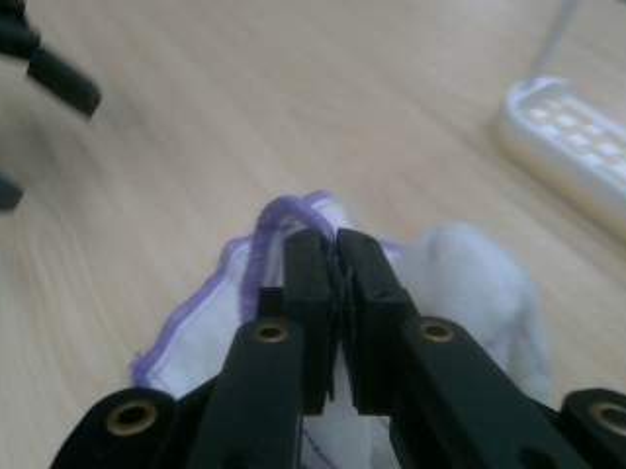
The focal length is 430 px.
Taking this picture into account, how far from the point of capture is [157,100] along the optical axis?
0.988 ft

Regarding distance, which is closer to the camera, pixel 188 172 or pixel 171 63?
pixel 188 172

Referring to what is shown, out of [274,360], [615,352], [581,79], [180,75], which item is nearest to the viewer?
[274,360]

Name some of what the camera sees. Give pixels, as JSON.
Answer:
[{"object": "cloth", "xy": [480, 272]}]

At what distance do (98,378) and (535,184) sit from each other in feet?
0.897

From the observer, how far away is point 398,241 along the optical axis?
9.67 inches

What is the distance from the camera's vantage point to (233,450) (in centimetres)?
4.8

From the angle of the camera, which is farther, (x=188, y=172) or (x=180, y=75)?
(x=180, y=75)

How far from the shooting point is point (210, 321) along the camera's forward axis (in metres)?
0.205

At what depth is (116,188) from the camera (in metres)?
0.254

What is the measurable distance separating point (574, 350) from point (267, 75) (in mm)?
267

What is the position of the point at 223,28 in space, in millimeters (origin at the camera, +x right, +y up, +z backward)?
(-76, 176, -356)

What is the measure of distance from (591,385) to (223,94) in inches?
11.07

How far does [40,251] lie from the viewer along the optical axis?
0.226 metres

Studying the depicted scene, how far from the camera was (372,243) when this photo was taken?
0.105 meters

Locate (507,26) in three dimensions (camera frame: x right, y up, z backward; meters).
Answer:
(0.170, 0.183, -0.382)

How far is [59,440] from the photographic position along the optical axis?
177 millimetres

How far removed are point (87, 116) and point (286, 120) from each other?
0.425 feet
